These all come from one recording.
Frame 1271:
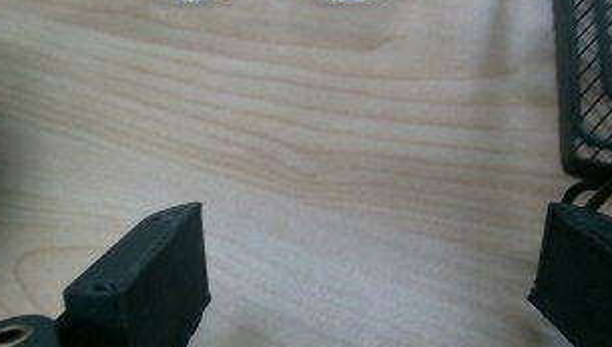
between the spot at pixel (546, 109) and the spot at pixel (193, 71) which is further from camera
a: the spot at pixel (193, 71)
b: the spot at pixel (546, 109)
a
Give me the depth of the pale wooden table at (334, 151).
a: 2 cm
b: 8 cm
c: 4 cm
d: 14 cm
d
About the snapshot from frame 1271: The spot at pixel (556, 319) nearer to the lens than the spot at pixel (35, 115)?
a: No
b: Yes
b
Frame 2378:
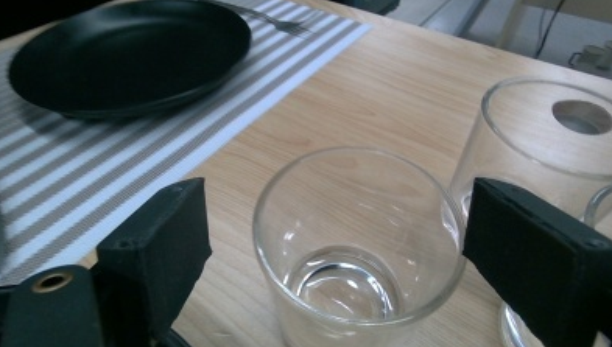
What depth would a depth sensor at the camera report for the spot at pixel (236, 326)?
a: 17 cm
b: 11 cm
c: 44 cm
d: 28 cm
a
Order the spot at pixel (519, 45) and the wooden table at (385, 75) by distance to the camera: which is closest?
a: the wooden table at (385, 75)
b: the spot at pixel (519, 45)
a
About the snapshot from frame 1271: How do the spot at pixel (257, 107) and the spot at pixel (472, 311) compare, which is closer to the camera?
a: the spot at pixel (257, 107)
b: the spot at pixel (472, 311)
b
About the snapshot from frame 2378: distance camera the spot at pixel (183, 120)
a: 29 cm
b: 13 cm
a
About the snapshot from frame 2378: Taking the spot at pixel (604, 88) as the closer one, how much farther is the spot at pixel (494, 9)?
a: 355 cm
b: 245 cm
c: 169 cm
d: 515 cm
c
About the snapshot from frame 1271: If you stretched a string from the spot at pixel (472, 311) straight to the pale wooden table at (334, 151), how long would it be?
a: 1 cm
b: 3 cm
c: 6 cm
c
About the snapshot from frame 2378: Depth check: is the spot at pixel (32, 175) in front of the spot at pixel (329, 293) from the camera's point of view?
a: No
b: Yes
a
